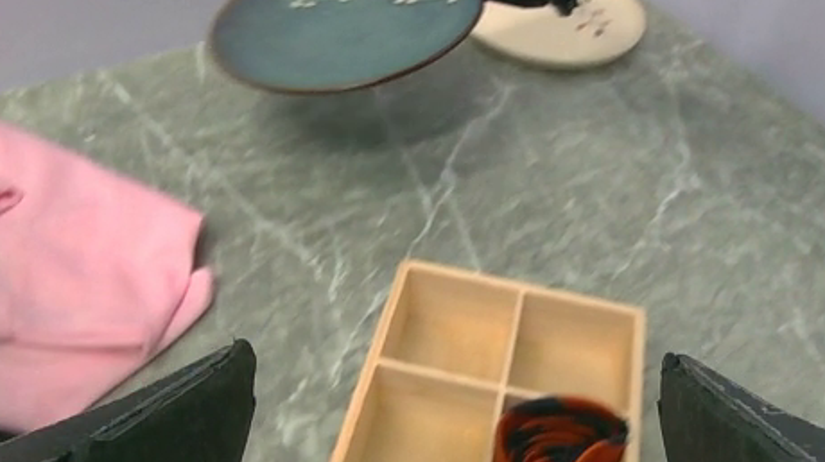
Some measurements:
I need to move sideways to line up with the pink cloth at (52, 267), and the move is 28.0 centimetres left.
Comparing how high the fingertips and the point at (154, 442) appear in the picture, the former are higher.
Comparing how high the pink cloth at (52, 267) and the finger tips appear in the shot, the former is higher.
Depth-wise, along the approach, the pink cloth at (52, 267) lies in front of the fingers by 21.3 centimetres.
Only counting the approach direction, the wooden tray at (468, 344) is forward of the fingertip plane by 18.7 centimetres.
